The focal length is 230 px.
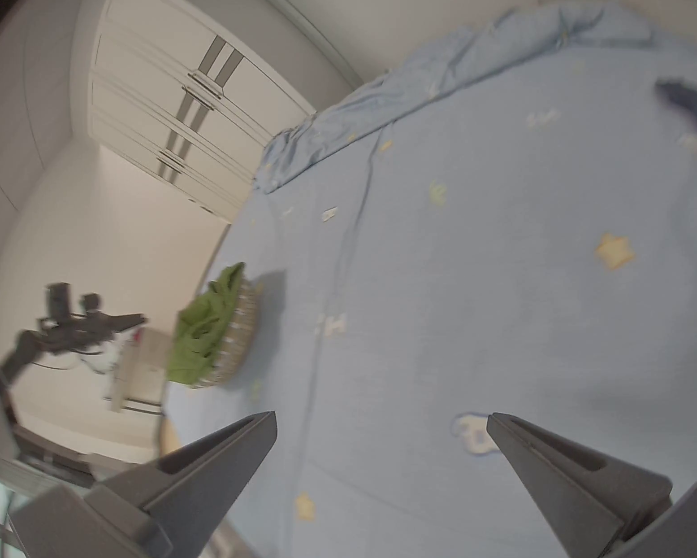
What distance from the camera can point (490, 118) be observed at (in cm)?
29.8

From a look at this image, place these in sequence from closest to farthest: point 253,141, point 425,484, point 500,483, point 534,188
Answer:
1. point 500,483
2. point 425,484
3. point 534,188
4. point 253,141

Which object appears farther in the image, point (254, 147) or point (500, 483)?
point (254, 147)

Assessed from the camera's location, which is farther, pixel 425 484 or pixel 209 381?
pixel 209 381

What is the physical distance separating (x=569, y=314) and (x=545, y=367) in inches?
1.96

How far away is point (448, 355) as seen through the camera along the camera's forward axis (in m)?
0.195

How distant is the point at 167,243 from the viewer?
2.071 metres

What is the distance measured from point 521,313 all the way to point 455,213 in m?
0.147

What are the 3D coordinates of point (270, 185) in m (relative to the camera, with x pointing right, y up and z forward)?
(-0.310, 0.365, 0.875)

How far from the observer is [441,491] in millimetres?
136

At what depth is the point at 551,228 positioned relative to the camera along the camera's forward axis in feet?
0.575

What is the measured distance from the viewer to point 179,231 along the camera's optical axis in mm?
2123

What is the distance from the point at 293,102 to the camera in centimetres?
104.1

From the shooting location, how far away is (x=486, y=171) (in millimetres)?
259

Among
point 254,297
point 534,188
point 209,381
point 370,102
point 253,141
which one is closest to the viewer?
point 534,188

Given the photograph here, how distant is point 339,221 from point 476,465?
41.1cm

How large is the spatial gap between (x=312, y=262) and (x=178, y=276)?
253.1 cm

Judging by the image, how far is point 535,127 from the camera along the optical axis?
0.233 metres

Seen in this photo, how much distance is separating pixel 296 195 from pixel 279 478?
0.666 metres

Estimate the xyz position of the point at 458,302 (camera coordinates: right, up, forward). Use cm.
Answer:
(10.8, -2.2, 21.2)

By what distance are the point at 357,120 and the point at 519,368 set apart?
0.685 m

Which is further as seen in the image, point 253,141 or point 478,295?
point 253,141

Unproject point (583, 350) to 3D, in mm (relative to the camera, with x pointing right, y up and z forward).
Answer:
(181, -51, 118)
